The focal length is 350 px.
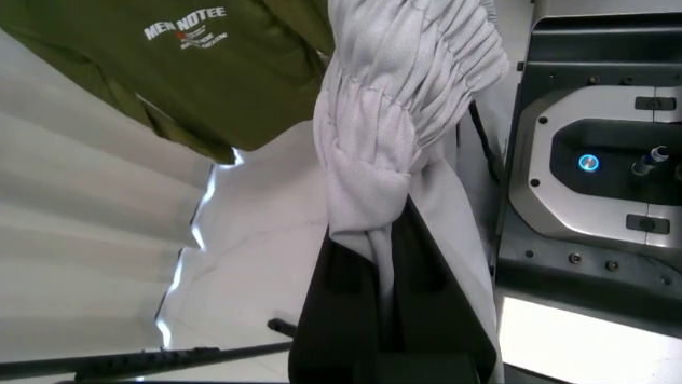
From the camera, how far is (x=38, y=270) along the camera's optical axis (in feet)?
3.479

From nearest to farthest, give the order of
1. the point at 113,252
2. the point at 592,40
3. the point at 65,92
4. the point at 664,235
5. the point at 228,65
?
the point at 664,235
the point at 592,40
the point at 228,65
the point at 65,92
the point at 113,252

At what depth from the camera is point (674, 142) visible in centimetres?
28.3

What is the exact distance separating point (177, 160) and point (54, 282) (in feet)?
1.901

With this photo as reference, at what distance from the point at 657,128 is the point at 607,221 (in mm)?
90

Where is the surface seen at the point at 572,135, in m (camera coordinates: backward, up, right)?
(-0.312, 0.051, 0.208)

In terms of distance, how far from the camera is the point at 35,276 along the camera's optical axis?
1056mm

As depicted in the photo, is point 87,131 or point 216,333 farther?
point 216,333

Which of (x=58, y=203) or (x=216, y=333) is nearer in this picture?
(x=58, y=203)

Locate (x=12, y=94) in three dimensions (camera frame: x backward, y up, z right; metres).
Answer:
(-0.924, 0.262, -0.879)

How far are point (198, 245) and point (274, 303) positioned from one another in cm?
46.7

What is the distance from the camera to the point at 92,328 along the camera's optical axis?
47.66 inches

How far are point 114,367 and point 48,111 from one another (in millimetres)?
837

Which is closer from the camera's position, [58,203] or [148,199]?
[58,203]

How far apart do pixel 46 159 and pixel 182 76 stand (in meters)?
0.690

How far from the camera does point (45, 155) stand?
1022 mm

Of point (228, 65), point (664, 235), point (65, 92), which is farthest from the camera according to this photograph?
point (65, 92)

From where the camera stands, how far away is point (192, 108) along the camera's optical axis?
73.3cm

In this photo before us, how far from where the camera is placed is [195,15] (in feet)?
1.907

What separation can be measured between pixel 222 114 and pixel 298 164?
66.1 centimetres

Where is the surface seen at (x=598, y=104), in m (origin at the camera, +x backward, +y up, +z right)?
(-0.307, 0.078, 0.227)

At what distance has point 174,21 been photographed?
0.579 m

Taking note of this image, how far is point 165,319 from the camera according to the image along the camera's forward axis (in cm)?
144.8
